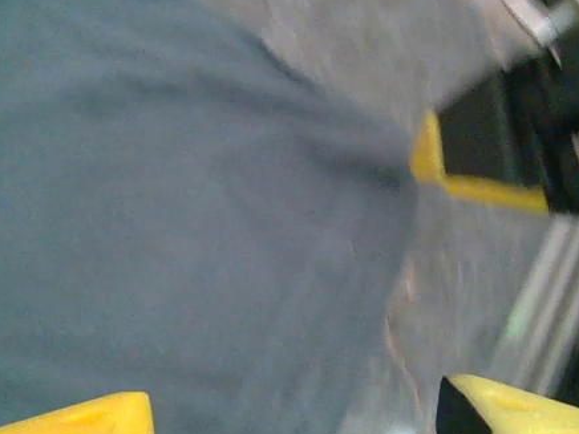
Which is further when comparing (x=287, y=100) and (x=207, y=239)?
(x=287, y=100)

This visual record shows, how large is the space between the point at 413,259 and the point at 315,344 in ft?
0.34

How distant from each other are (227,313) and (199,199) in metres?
0.08

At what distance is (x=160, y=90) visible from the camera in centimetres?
37.5

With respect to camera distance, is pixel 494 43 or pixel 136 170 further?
pixel 494 43

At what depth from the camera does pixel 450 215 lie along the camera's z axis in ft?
1.34

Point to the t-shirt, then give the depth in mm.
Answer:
[108, 195], 328 mm

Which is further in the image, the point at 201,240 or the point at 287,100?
the point at 287,100

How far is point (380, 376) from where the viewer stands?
332 millimetres

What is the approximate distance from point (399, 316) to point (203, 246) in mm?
140

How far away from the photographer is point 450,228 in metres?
0.40

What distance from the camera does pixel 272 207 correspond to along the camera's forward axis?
36.2cm

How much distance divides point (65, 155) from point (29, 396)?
0.480 ft

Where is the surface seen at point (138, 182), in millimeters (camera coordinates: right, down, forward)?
(-98, -22, 339)

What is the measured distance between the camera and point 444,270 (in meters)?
0.38

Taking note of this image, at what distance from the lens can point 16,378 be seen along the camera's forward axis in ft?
0.88

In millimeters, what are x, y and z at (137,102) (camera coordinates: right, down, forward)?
(-107, -80, 365)

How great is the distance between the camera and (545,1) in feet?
0.85
